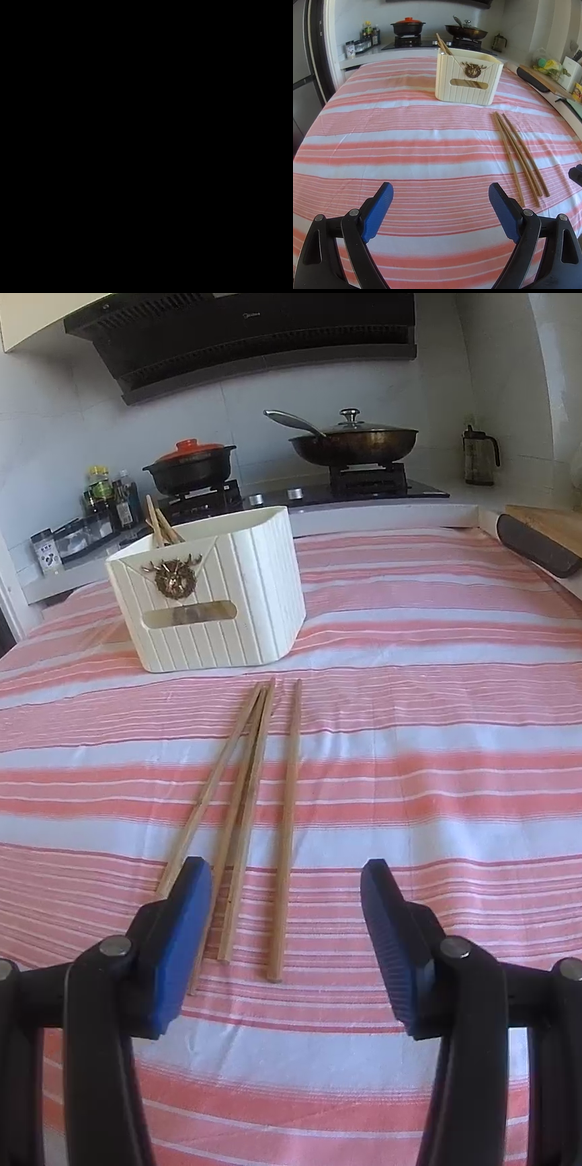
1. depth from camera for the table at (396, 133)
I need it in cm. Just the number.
25.7
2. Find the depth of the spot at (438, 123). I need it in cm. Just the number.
28.5
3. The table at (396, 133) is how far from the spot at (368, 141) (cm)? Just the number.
5.8
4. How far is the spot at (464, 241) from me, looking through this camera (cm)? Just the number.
13.8
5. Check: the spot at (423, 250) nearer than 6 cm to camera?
No.
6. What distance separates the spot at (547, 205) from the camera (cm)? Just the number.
16.6
